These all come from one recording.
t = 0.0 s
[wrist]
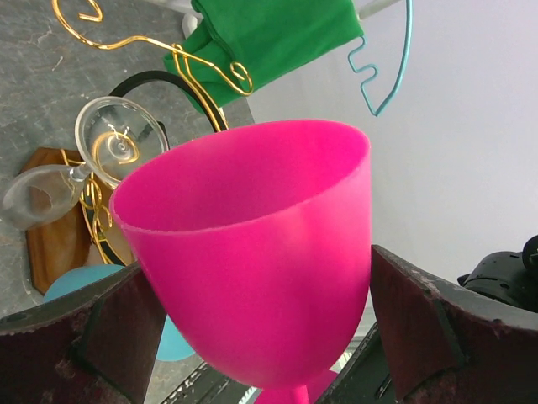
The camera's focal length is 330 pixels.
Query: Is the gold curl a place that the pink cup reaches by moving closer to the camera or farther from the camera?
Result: Farther.
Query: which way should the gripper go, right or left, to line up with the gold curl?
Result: Left.
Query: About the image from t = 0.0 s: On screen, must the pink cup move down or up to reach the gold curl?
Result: Up.
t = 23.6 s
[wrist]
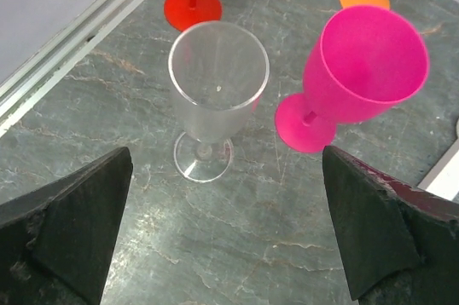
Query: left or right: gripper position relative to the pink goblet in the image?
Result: Left.
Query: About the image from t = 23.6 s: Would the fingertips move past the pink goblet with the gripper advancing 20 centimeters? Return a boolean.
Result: True
